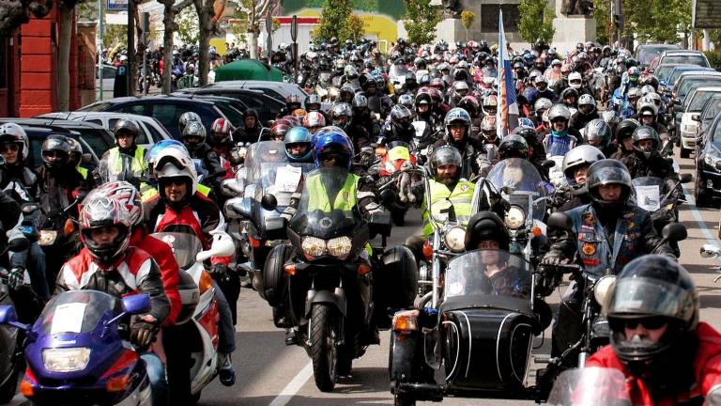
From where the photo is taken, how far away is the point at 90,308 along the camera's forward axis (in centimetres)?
679

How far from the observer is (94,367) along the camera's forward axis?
6.61 meters

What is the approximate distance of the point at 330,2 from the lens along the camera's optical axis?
6969 centimetres

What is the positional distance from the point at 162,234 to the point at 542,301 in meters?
2.16

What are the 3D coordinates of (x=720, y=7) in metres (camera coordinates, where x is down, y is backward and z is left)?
(-6.98, -58.94, -12.90)

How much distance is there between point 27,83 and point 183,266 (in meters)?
29.4

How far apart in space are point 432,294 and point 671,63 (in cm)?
4079

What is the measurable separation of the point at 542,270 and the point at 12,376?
3.09 m

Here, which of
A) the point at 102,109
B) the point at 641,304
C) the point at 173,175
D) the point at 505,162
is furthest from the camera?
the point at 102,109

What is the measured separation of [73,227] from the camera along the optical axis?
39.6 feet

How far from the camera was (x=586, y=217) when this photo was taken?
9.36m

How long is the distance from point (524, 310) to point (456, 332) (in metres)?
0.42

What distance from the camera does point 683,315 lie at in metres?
5.27

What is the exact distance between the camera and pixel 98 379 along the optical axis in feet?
21.7

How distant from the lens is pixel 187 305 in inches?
336

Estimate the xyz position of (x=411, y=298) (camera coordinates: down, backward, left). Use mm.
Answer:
(634, -10953, -341)

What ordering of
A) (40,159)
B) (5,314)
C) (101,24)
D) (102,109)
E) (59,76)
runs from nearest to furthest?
1. (5,314)
2. (40,159)
3. (102,109)
4. (59,76)
5. (101,24)

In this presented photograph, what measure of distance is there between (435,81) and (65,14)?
25.3 feet

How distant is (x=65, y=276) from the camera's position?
7762 mm

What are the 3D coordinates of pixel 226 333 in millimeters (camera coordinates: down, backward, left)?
(747, -9453, 769)

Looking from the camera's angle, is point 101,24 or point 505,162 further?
point 101,24

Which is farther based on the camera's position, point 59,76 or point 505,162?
point 59,76

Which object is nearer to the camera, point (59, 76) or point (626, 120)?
point (626, 120)
